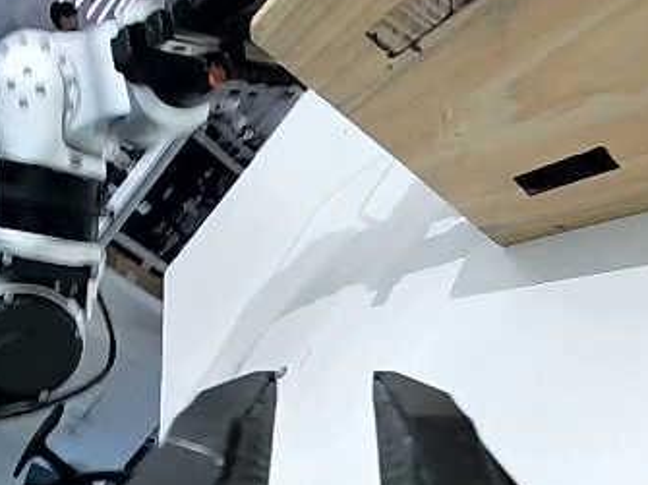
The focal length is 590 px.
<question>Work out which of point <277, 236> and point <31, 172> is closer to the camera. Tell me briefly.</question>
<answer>Checking point <277, 236> against point <31, 172>, the one with less depth is point <31, 172>.</answer>
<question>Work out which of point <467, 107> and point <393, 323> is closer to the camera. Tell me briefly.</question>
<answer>Checking point <467, 107> against point <393, 323>, the one with less depth is point <467, 107>.</answer>
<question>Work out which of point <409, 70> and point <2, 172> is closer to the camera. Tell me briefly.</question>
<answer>Checking point <409, 70> against point <2, 172>, the one with less depth is point <409, 70>.</answer>
